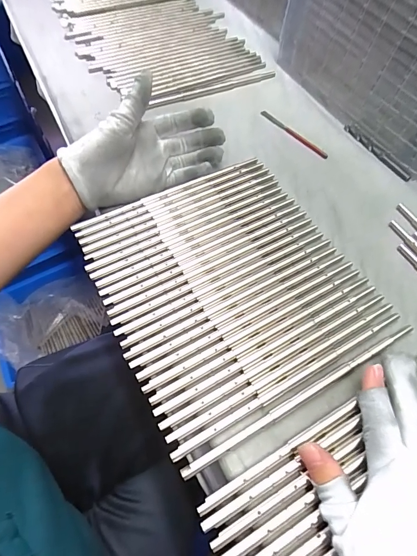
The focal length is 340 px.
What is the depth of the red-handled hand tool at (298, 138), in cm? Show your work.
Opposite edges: (261, 111), (327, 157)
Real size across the line of sight ≈ 10.0 cm
Apparent size = √((327 − 261)² + (157 − 111)²) = 80 px
Depth = focal length × real size ÷ apparent size = 340 × 10.0 ÷ 80 = 42.5 cm
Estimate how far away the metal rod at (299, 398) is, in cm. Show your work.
Opposite edges: (183, 475), (407, 328)
Real size across the line of sight ≈ 20.1 cm
Apparent size = √((407 − 183)² + (475 − 328)²) = 268 px
Depth = focal length × real size ÷ apparent size = 340 × 20.1 ÷ 268 = 25.5 cm
